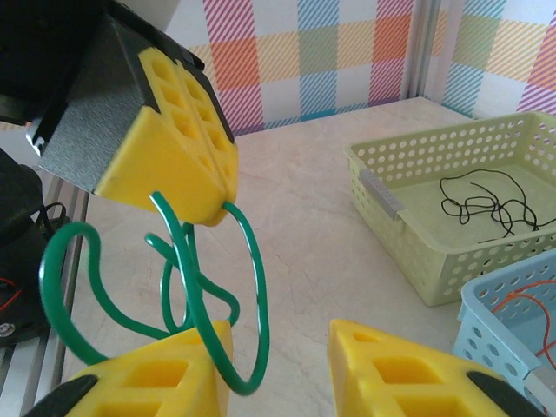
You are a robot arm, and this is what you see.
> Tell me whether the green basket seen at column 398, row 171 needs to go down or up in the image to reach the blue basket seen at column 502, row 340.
down
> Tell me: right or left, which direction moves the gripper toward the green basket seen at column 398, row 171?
right
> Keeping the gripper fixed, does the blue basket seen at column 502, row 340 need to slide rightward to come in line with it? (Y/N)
N
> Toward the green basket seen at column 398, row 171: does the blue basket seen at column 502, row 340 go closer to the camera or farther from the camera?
farther
